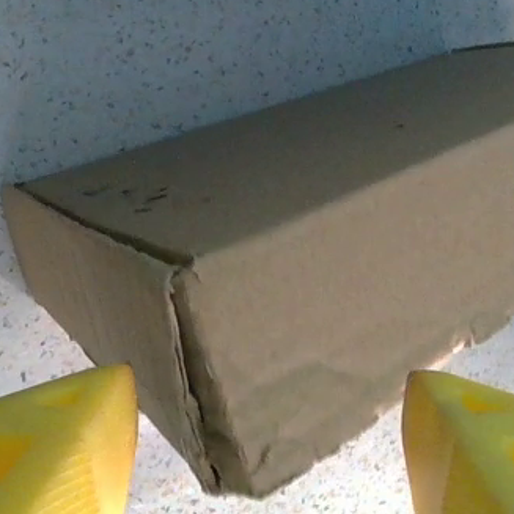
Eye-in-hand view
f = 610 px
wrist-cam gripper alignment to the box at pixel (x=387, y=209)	right: 1.1 inches / up: 0.0 inches
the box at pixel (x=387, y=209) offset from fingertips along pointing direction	2.3 inches
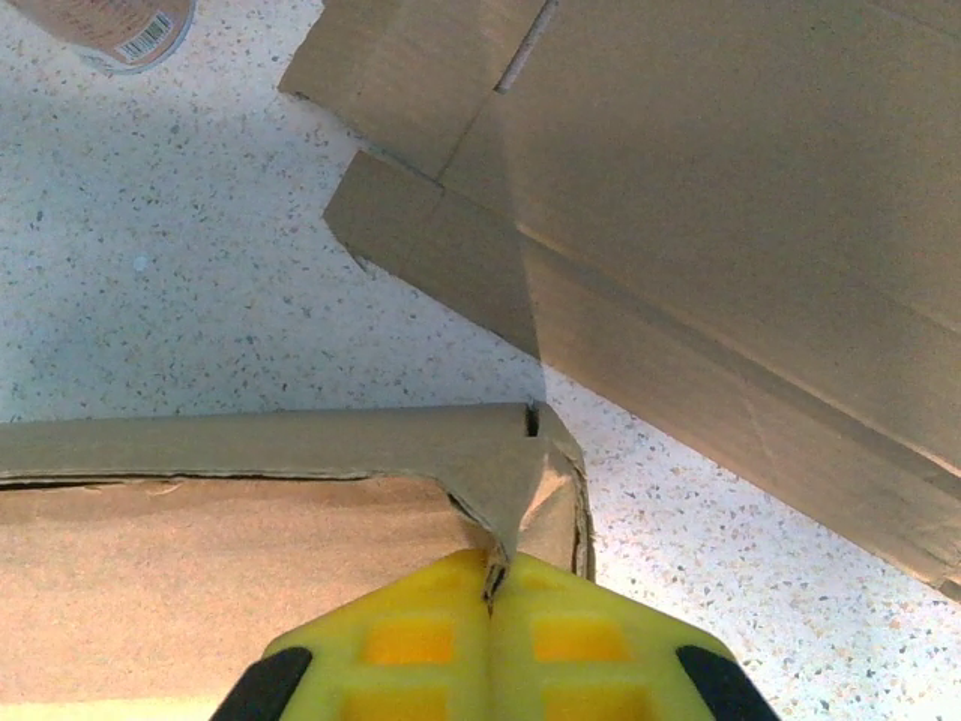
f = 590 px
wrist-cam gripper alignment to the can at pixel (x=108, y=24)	left: 6.9 inches / up: 3.7 inches
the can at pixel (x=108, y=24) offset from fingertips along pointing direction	9.6 inches
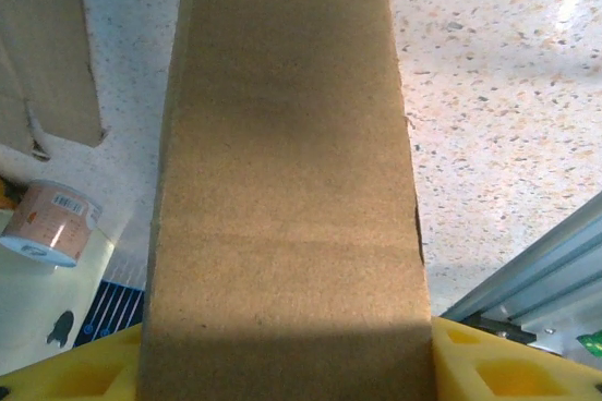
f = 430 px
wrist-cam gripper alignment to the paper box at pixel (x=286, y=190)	left: 0.1 inches / up: 1.5 inches
